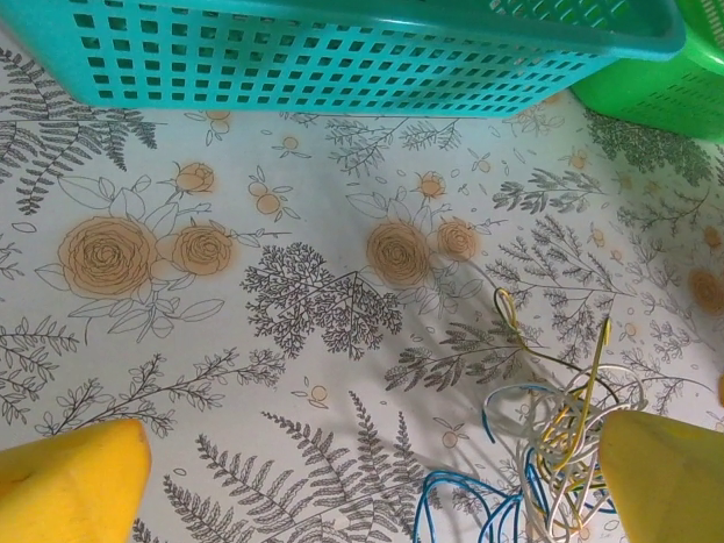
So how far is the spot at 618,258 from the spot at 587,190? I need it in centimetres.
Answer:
5.6
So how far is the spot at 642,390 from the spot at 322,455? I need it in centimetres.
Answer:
21.4
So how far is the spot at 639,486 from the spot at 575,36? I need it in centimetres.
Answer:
20.0
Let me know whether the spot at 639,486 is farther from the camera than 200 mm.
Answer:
no
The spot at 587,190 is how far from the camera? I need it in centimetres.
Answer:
33.5
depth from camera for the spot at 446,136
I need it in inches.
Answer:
12.0
